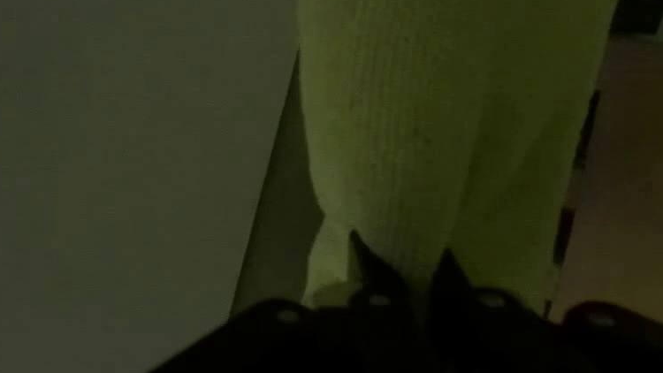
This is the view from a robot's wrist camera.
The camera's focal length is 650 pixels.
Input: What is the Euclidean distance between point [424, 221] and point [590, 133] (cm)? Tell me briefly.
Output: Looks like 24.3 centimetres.
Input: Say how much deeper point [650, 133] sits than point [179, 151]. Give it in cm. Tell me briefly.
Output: That's about 8.7 centimetres.
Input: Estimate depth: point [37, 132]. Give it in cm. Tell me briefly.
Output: It's roughly 21.7 centimetres from the lens.
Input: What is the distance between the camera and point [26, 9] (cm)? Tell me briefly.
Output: Somewhere near 20.3 centimetres.
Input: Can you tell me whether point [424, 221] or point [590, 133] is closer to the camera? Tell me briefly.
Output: Should be point [424, 221].
